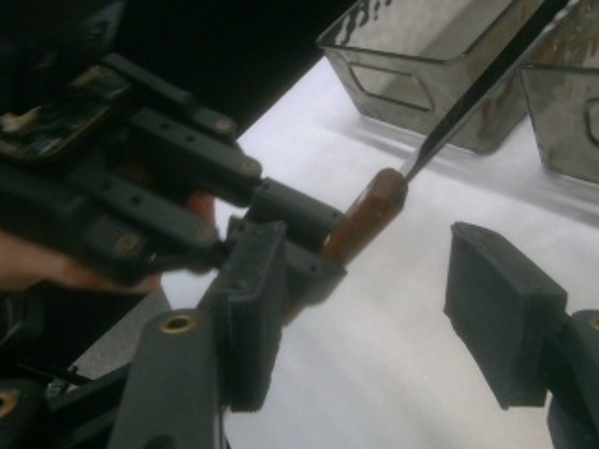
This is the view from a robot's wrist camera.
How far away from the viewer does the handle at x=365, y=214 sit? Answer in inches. ~5.0 in.
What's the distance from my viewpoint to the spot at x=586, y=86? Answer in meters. ~0.161 m.
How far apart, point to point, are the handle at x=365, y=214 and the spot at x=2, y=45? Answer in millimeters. ~108 mm.
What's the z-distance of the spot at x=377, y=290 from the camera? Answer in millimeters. ~247 mm.
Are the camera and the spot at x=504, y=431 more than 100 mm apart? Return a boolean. True
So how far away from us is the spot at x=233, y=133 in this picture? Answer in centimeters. ~16.4 cm.
